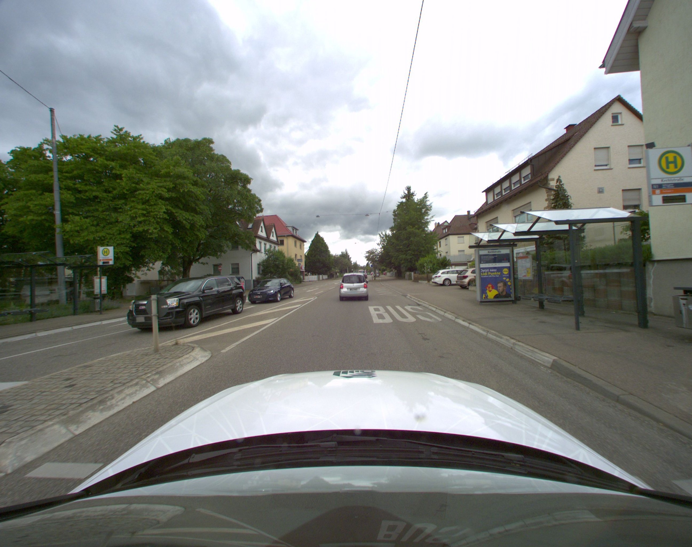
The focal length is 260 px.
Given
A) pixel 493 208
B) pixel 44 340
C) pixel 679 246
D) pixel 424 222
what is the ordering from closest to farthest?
pixel 679 246 → pixel 44 340 → pixel 493 208 → pixel 424 222

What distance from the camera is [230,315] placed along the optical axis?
1080 centimetres

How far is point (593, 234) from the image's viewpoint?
16020 mm

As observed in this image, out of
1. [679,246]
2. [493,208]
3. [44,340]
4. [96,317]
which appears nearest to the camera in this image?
[679,246]

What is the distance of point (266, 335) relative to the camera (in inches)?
257

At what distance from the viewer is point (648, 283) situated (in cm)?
670

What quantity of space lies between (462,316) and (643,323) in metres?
3.73

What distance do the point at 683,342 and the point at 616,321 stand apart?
186 cm

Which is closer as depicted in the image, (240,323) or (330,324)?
(330,324)

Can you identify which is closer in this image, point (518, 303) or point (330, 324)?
point (330, 324)

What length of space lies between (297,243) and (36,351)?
4887cm

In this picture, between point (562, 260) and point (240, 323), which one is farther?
point (562, 260)

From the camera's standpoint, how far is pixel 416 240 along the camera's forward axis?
127 ft

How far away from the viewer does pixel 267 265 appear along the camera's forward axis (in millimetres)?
35235

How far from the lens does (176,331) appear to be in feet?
25.5

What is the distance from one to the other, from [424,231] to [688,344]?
3780cm

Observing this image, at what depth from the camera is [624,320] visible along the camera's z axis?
20.3ft

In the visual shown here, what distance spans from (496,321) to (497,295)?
3725mm

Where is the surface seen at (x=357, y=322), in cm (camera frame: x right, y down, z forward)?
(19, 154, 802)

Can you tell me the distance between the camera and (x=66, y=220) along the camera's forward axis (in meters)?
16.3

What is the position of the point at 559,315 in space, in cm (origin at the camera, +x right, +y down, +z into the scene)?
(579, 119, 720)

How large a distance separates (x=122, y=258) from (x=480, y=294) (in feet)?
67.8

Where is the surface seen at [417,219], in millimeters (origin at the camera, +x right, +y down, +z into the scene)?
(10372, -8035, 40412)
